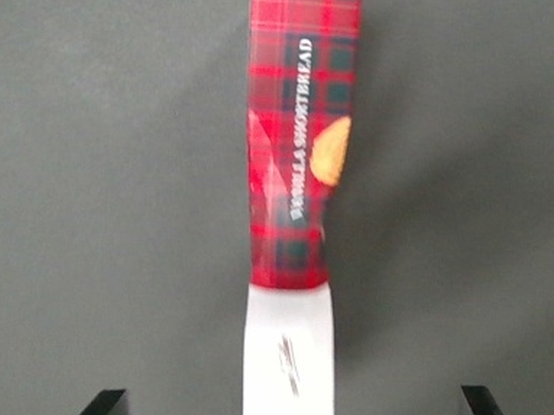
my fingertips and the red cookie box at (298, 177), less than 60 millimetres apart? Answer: no
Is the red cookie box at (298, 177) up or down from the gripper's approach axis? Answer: up
